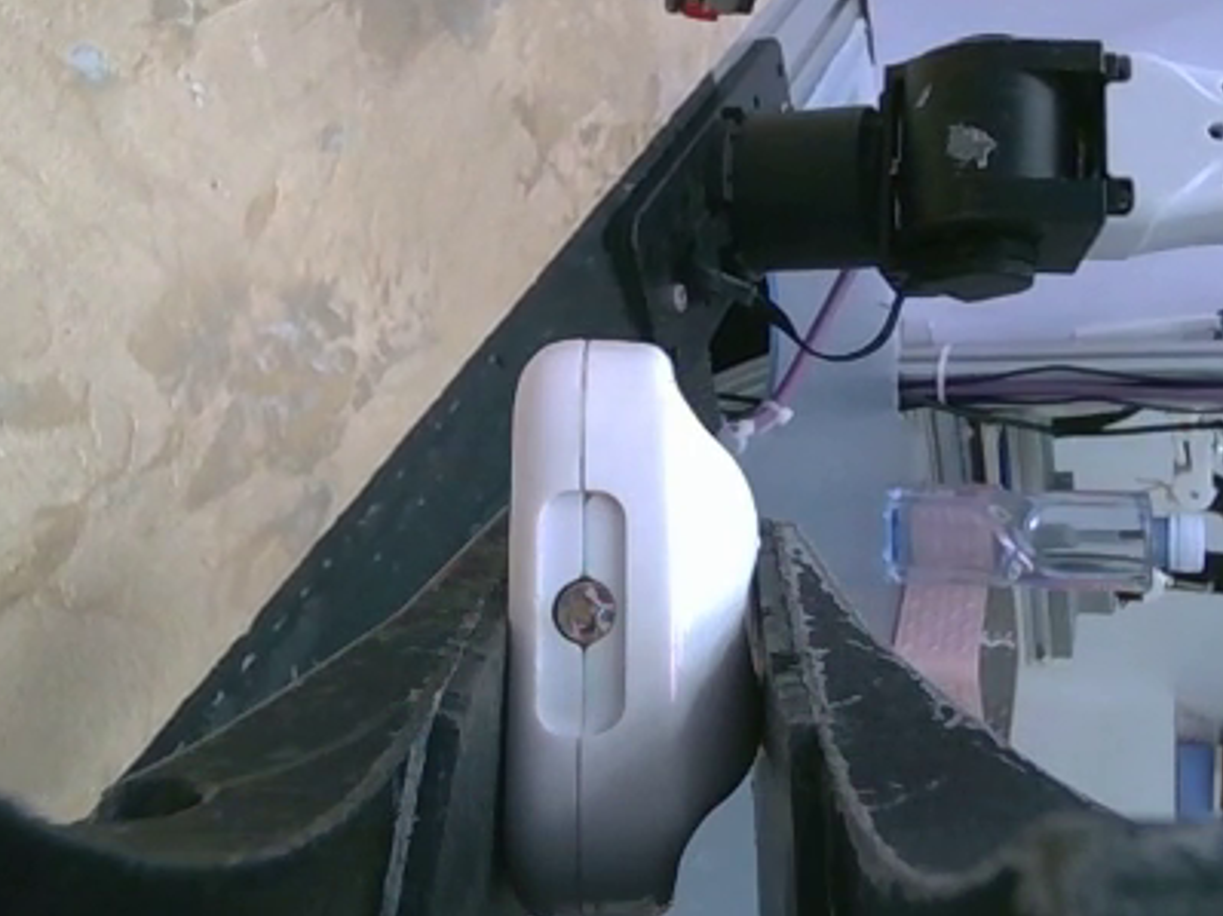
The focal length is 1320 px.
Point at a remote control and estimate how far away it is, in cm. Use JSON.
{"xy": [626, 494], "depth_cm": 11.3}
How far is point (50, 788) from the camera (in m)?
0.210
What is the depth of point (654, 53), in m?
0.470
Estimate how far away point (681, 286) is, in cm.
46.4
